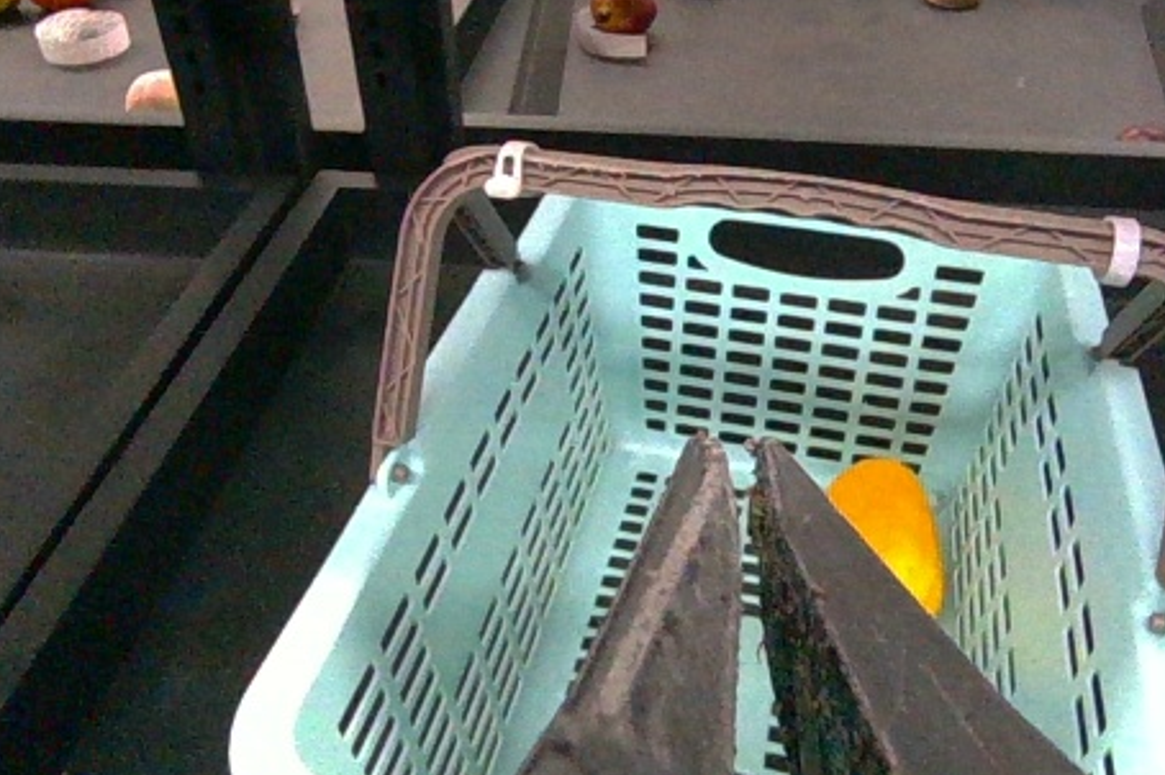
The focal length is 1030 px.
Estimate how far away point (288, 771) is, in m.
0.293
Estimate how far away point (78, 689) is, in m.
0.501
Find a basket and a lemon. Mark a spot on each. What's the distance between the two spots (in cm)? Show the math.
Basket: at (578, 393), depth ~ 57.4 cm
Lemon: at (894, 524), depth ~ 53.1 cm
Gap in the image plane ~ 17.7 cm
Depth gap = 57.4 - 53.1 = 4.3 cm
Total distance = sqrt(gap in the image plane**2 + depth gap**2) = sqrt(17.7**2 + 4.3**2) = 18.2 cm
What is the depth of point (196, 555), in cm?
59.5
